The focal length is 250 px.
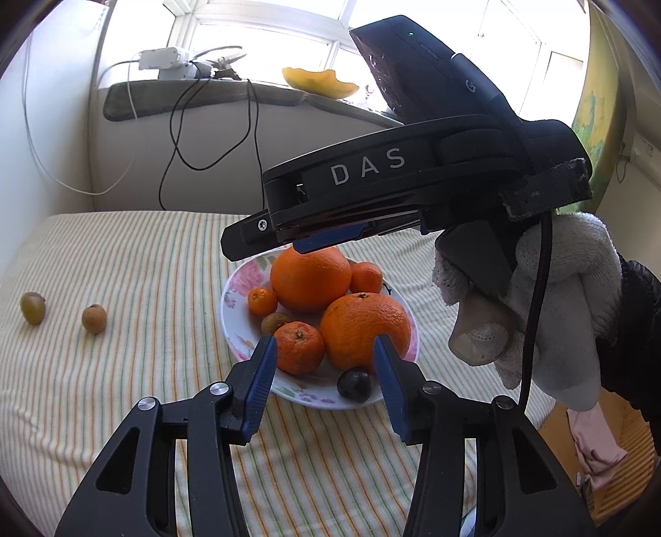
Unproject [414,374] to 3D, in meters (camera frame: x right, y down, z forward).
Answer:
(0.033, 0.037, 0.085)

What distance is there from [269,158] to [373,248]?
0.295 meters

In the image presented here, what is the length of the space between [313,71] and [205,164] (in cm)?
28.8

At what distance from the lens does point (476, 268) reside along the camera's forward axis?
3.76 inches

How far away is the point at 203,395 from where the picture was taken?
0.071 meters

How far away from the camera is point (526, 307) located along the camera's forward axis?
0.082 meters

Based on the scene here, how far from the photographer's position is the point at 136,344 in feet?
0.534

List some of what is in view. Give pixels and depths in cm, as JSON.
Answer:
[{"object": "flowered plate", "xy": [231, 308], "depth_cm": 19.0}, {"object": "brown kiwi", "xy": [276, 322], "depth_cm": 19.3}, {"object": "dark plum", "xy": [354, 384], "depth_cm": 15.2}, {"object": "yellow fruit rind", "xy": [320, 83], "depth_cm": 40.5}]

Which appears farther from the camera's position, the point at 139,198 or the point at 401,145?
the point at 139,198

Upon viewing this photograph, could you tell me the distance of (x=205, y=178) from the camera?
45.5 cm

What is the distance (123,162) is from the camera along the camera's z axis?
356mm

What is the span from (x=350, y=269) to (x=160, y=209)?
459mm

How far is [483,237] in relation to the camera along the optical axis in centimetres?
9.1

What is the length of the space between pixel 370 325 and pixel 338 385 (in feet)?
0.153

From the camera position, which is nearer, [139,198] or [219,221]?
[219,221]

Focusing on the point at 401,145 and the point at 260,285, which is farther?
the point at 260,285

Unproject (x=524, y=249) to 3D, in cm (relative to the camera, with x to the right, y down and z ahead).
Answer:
(7.9, -1.0, 7.8)

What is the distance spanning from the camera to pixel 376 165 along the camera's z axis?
6.7cm
